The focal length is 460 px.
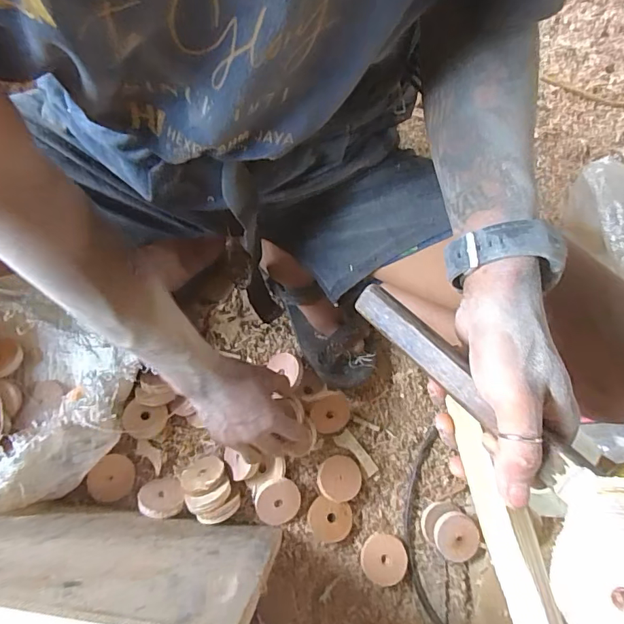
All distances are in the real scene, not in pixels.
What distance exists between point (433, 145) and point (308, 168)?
116mm

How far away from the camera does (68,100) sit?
0.393 m

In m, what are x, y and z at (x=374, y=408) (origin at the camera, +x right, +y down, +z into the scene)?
(0.084, 0.124, 0.609)

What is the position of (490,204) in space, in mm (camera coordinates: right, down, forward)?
(112, -68, 277)

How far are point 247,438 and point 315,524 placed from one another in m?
0.161

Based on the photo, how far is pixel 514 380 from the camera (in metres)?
0.239

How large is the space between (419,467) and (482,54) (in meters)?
0.479

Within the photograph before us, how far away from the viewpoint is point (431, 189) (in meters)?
0.405

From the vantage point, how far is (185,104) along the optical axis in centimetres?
28.0

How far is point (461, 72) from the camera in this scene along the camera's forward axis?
0.950 ft

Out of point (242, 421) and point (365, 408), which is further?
point (365, 408)

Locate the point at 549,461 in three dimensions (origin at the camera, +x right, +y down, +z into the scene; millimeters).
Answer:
(128, 79, 249)

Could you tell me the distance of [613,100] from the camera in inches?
31.72

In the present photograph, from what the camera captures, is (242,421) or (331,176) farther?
(242,421)

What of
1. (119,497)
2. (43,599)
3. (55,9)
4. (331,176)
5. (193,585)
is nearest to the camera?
(55,9)

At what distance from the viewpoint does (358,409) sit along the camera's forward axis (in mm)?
605

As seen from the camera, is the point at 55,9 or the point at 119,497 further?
the point at 119,497

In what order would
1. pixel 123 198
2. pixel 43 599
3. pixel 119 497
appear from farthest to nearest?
1. pixel 119 497
2. pixel 123 198
3. pixel 43 599

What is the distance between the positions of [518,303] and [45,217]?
306mm

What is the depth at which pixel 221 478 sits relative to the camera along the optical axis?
1.808 feet

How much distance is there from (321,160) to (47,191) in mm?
209

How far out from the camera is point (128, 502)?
22.12 inches

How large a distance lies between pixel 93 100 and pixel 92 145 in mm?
146
